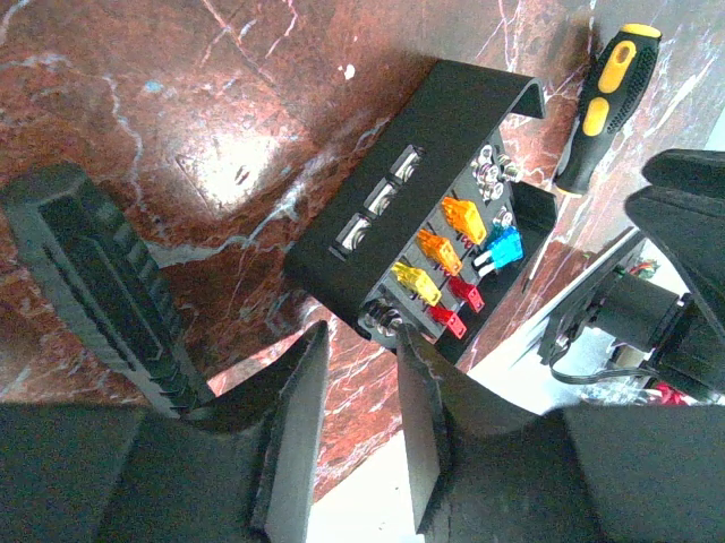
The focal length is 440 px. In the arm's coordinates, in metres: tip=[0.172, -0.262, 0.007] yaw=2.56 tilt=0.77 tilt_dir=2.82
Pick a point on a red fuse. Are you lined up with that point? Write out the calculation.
Red fuse: at (461, 289)
Going straight down, the gripper lands at: (323, 308)
Error right in the image ≈ 0.042 m
Error up in the image ≈ 0.001 m
Image right, in the arm's axes = (cos(yaw), sin(yaw)) = (cos(2.56), sin(2.56)) = (-0.836, 0.549)
Image up, in the arm's axes = (-sin(yaw), cos(yaw)) = (-0.549, -0.836)
Move = error right × image right + error up × image up = 0.042 × (-0.836, 0.549) + 0.001 × (-0.549, -0.836) = (-0.036, 0.022) m
Goal = tip + move = (0.172, -0.262) + (-0.036, 0.022) = (0.136, -0.240) m
Distance to move = √((-0.036)² + 0.022²) = 0.042 m
Lined up (within 0.02 m)? 0.042 ≥ 0.02, so no
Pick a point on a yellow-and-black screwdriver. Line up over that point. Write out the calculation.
Yellow-and-black screwdriver: at (615, 85)
Going straight down, the gripper lands at: (323, 308)
Error right in the image ≈ 0.167 m
Error up in the image ≈ 0.045 m
Image right, in the arm's axes = (cos(yaw), sin(yaw)) = (cos(2.56), sin(2.56)) = (-0.836, 0.549)
Image up, in the arm's axes = (-sin(yaw), cos(yaw)) = (-0.549, -0.836)
Move = error right × image right + error up × image up = 0.167 × (-0.836, 0.549) + 0.045 × (-0.549, -0.836) = (-0.164, 0.054) m
Goal = tip + move = (0.172, -0.262) + (-0.164, 0.054) = (0.008, -0.208) m
Distance to move = √((-0.164)² + 0.054²) = 0.173 m
Lined up already (within 0.02 m)? 0.173 ≥ 0.02, so no
